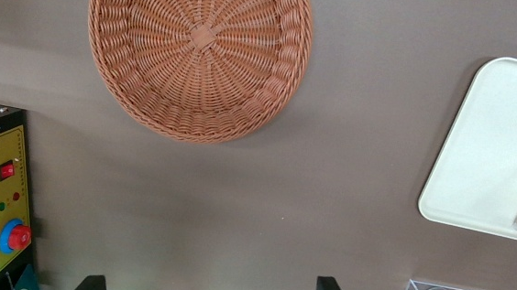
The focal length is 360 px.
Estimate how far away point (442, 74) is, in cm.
50.9
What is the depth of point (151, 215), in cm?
63.1
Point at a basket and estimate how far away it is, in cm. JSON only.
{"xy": [200, 26], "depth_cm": 50.0}
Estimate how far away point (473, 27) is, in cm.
48.4
